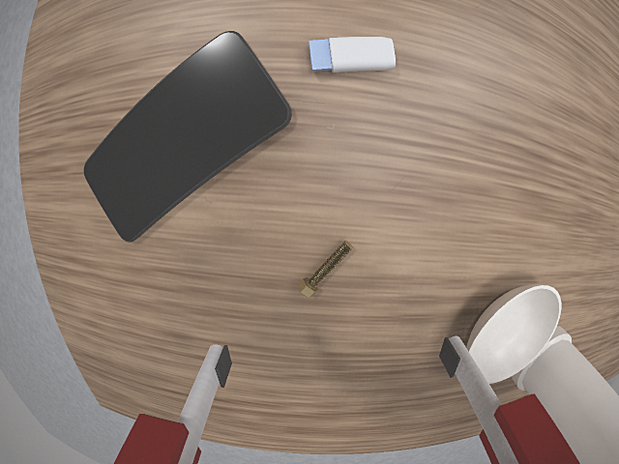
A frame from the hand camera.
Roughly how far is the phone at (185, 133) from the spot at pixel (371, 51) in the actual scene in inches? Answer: 4.9
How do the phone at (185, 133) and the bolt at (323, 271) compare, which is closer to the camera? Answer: phone
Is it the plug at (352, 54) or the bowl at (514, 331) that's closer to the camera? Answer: plug
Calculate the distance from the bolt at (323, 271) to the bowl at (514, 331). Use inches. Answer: 8.3
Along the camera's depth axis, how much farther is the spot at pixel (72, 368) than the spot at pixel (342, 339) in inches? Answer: 48.1
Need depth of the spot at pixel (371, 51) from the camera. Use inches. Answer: 5.3
